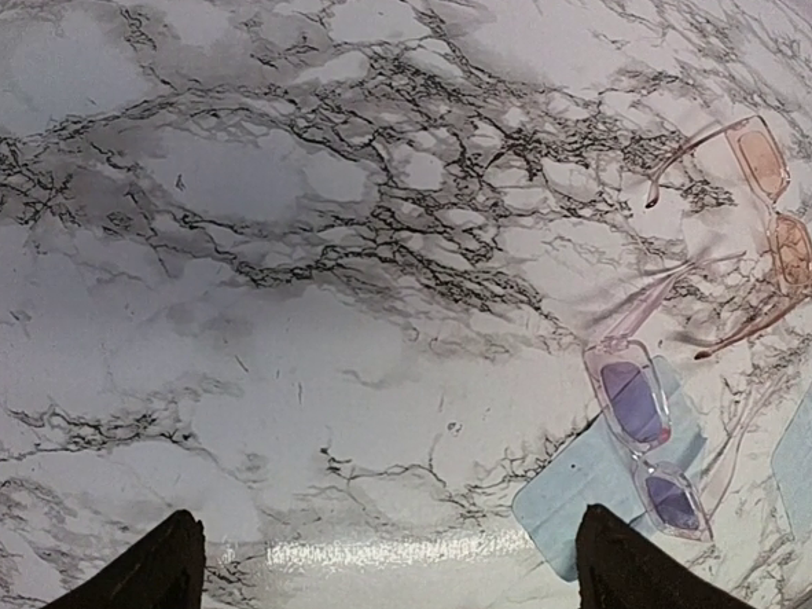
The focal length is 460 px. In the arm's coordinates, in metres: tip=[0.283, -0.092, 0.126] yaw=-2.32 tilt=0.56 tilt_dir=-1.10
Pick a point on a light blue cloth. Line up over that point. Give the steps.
Light blue cloth: pixel (588, 473)
Going straight down, the gripper lands at: (336, 434)
Error right in the image ≈ 0.141 m
Error up in the image ≈ -0.037 m
Image right, in the arm's axes = (cos(yaw), sin(yaw)) = (cos(-2.32), sin(-2.32)) = (-0.681, -0.732)
Image up, in the arm's axes = (-sin(yaw), cos(yaw)) = (0.732, -0.681)
Move = error right × image right + error up × image up = 0.141 × (-0.681, -0.732) + (-0.037) × (0.732, -0.681) = (-0.123, -0.078) m
Target = tip + move = (0.283, -0.092) + (-0.123, -0.078) = (0.160, -0.170) m
Distance to move = √((-0.123)² + (-0.078)²) = 0.146 m
Lined up already (within 0.02 m)? 0.146 ≥ 0.02, so no
